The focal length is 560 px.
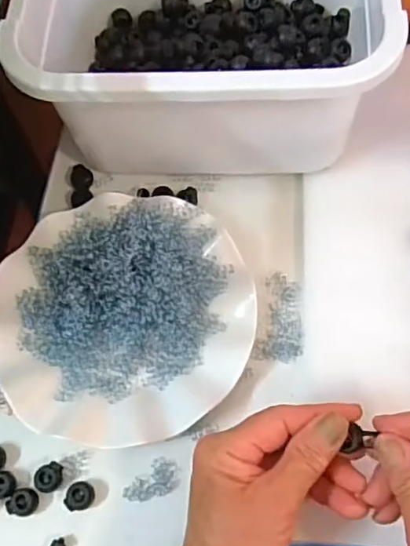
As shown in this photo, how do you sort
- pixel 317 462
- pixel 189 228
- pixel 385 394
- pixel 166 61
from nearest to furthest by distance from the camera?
pixel 317 462, pixel 385 394, pixel 189 228, pixel 166 61

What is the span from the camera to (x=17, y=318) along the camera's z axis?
1.316ft

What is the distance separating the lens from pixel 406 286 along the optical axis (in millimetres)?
411

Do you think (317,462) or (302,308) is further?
(302,308)

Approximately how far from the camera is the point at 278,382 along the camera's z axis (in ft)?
1.28

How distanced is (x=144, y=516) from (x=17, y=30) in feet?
1.06

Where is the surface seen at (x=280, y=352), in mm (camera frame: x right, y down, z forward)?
(54, 58, 398)

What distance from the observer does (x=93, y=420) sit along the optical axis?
37.0cm

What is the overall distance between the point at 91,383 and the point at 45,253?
0.10m

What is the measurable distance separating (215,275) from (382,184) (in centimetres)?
15.9

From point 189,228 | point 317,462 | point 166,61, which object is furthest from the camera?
point 166,61

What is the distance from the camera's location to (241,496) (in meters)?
0.28

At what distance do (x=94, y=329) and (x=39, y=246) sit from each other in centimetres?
7.9

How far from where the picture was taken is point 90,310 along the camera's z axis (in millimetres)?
393

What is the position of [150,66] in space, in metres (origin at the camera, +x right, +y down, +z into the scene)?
(-0.045, -0.168, 0.480)

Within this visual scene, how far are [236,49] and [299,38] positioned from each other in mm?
49

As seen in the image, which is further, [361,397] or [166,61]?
[166,61]

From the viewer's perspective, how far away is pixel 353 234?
0.43m

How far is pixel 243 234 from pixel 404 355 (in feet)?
0.49

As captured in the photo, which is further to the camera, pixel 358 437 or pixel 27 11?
pixel 27 11

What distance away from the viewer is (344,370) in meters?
0.39

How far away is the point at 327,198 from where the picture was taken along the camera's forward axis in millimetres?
449

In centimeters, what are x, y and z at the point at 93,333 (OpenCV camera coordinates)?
(-7.8, 4.3, 39.5)
